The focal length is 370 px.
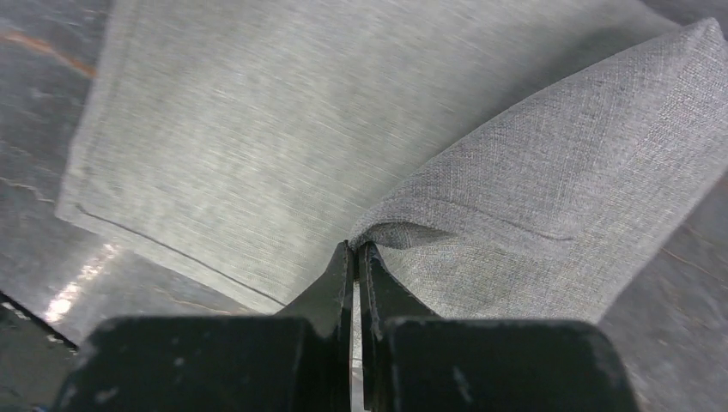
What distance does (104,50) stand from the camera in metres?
0.192

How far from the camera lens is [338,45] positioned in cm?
18.7

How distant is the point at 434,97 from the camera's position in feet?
0.632

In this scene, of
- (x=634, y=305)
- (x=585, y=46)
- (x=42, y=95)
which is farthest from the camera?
(x=634, y=305)

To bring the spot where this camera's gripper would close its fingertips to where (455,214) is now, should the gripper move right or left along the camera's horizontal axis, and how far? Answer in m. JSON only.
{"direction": "right", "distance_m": 0.039}

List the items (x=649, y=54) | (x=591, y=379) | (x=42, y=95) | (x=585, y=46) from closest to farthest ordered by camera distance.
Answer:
(x=591, y=379)
(x=649, y=54)
(x=585, y=46)
(x=42, y=95)

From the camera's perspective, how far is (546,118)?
0.151m

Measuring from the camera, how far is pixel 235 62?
0.628 ft

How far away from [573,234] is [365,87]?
122 millimetres

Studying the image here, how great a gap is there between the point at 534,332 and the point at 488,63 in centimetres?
18.0

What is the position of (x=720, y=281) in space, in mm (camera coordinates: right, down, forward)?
(214, 44, 220)

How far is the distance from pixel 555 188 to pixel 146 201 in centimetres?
21.9

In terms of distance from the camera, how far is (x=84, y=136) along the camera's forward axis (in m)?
0.208

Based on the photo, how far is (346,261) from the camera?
4.66 inches

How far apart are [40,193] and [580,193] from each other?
294 millimetres

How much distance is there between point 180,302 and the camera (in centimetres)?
24.3

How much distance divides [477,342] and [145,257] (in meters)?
0.249

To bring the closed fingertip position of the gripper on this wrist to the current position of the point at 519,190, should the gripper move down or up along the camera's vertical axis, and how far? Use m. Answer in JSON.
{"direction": "up", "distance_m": 0.024}

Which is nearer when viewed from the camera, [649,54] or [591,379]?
[591,379]

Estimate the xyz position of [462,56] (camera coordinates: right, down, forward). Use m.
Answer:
(0.050, -0.076, 0.185)

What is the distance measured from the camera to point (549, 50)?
0.183m

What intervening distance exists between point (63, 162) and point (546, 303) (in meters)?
0.281

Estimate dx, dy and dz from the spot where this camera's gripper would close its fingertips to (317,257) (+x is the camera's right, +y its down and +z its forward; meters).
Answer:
(-0.026, 0.013, 0.077)

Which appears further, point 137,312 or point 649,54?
point 137,312

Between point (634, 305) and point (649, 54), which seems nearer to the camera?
point (649, 54)

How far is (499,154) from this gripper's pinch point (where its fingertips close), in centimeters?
6.9

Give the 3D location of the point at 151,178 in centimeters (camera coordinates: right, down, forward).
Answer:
(-12.3, -1.7, 21.5)
